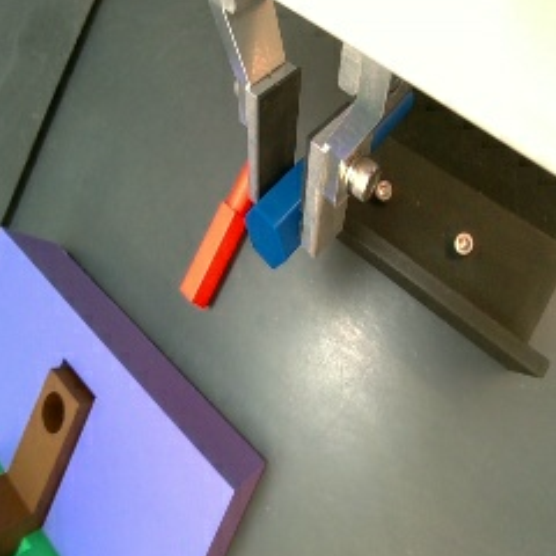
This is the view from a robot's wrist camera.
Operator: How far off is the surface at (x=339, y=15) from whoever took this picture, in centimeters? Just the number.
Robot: 7.9
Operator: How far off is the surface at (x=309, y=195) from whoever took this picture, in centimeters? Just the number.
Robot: 12.8
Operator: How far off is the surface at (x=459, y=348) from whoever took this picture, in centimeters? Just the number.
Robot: 21.1
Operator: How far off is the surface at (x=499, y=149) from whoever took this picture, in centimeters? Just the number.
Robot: 19.3
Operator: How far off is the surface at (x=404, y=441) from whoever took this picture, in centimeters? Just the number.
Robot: 21.5
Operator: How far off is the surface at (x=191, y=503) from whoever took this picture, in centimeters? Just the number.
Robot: 19.6
